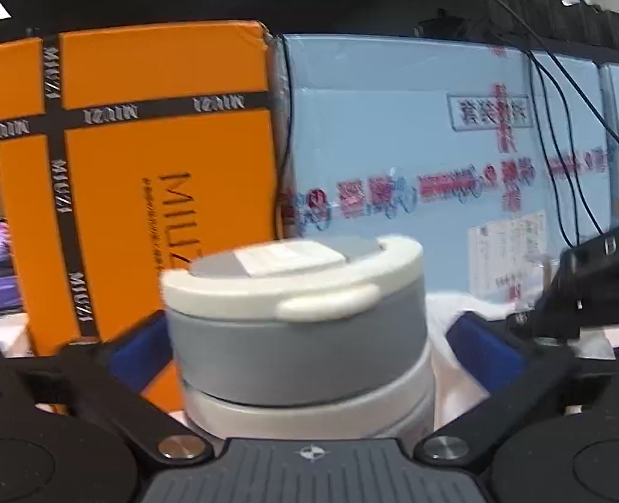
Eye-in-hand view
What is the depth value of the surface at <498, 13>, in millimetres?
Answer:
approximately 482mm
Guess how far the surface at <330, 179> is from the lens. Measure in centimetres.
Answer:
approximately 36.4cm
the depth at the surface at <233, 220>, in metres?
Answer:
approximately 0.332m
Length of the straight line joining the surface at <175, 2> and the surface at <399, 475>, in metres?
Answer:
approximately 3.400m
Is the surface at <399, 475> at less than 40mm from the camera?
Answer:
no
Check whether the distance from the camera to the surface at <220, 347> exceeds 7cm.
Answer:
yes
